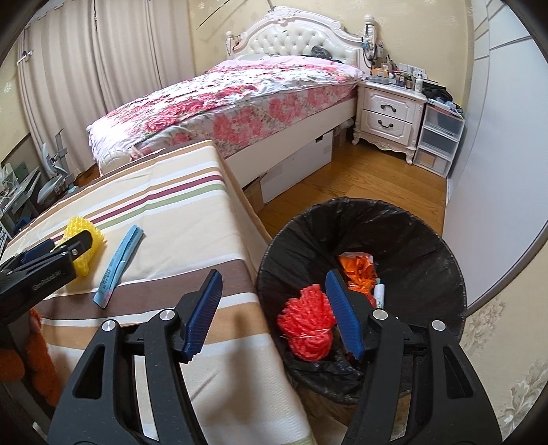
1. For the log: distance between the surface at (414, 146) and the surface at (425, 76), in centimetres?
71.3 centimetres.
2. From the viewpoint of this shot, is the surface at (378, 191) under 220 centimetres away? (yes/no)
Yes.
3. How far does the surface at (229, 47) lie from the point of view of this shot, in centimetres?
206.9 centimetres.
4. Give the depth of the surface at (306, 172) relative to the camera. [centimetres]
129.4 centimetres.
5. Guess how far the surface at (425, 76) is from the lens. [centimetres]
111.7 centimetres.
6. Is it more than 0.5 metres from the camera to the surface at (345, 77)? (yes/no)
Yes.
